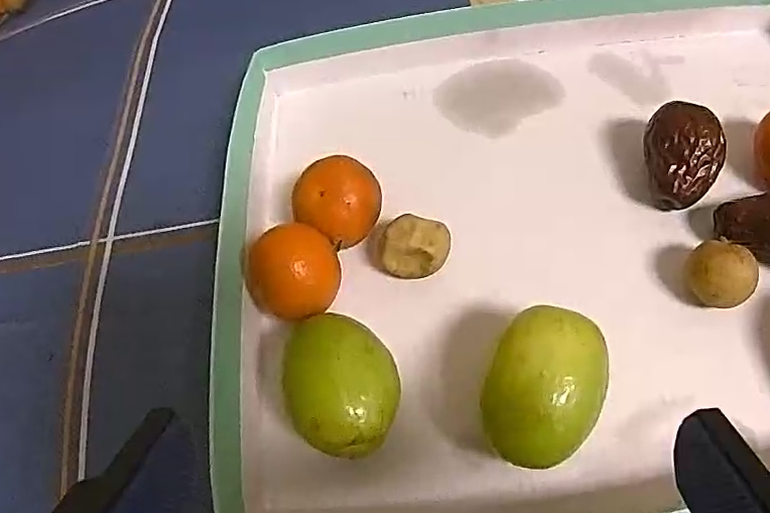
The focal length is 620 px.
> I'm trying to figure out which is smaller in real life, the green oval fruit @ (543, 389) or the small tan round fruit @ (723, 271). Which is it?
small tan round fruit
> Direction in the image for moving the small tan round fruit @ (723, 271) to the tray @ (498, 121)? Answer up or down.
up
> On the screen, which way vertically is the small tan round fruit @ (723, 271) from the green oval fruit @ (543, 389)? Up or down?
up
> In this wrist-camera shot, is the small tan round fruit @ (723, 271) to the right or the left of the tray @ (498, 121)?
right
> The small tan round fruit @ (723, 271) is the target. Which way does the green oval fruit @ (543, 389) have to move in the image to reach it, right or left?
right
